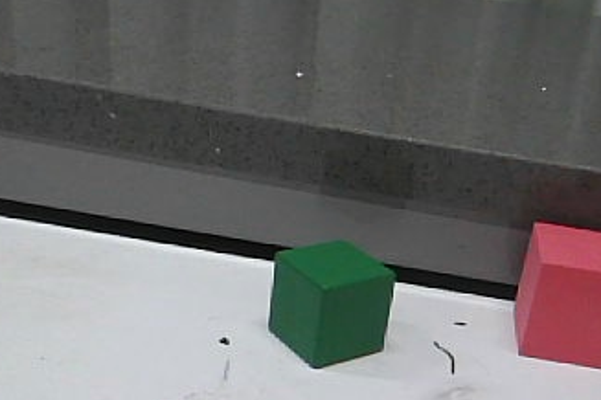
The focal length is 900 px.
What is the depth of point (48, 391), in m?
0.430
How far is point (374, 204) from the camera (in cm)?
57.1
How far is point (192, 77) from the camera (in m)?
0.599
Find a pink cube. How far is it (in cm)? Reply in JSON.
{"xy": [585, 277], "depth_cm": 49.3}
